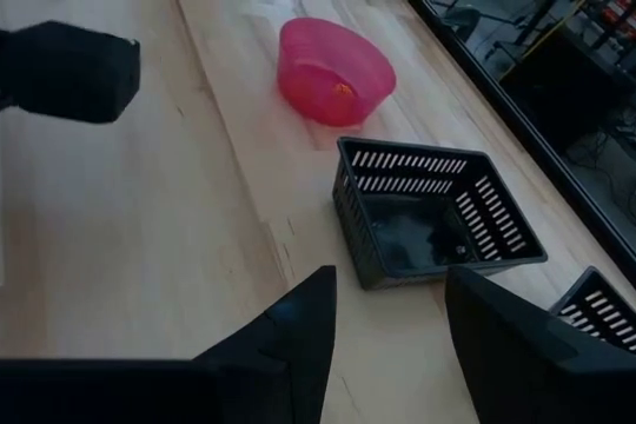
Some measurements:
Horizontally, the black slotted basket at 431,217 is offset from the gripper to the right.
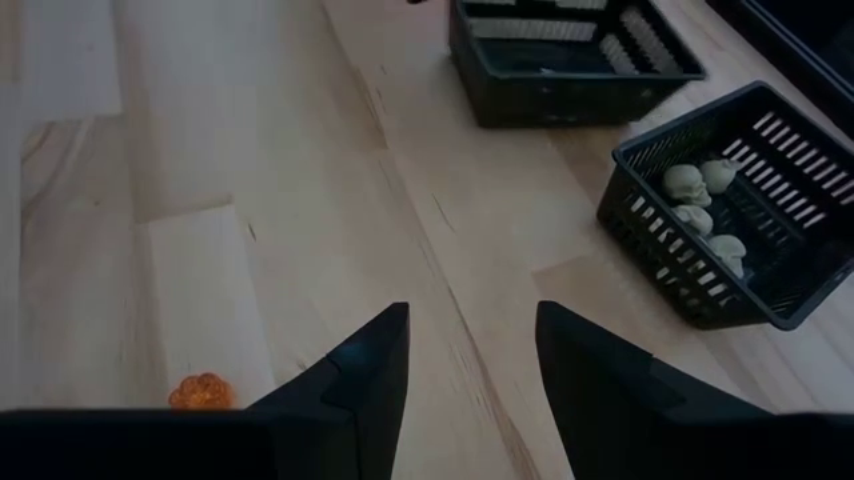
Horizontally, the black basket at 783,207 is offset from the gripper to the right.
